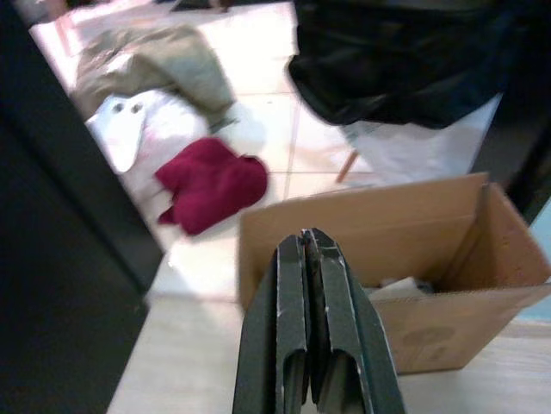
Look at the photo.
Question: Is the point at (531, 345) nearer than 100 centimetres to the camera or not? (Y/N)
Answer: Y.

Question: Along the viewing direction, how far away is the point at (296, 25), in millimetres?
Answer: 784 millimetres.

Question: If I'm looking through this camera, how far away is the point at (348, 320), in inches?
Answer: 2.7 inches.

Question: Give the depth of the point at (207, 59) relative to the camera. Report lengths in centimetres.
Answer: 124.7 centimetres.

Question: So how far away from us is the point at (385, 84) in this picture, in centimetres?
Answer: 67.7 centimetres.

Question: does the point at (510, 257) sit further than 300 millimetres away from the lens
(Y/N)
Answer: Y.

